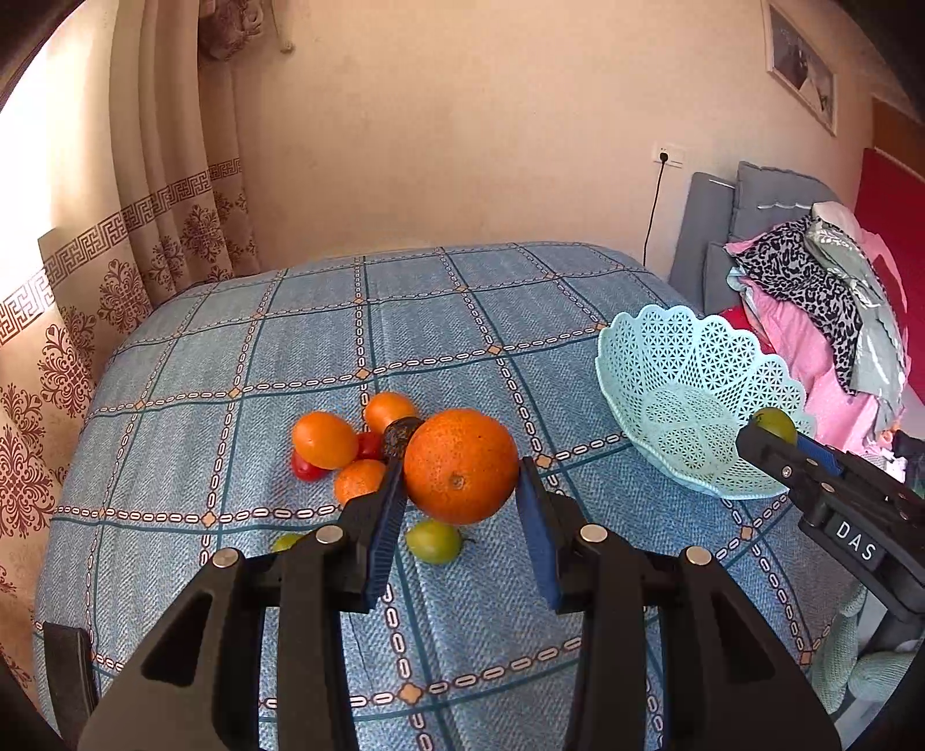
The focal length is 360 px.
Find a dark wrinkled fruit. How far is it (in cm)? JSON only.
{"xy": [396, 437], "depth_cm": 22.7}
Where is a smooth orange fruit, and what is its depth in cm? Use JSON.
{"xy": [325, 439], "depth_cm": 20.6}
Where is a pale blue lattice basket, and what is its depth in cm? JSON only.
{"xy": [682, 379], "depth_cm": 30.5}
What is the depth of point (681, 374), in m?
0.31
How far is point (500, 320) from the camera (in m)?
0.38
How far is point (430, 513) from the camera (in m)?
0.11
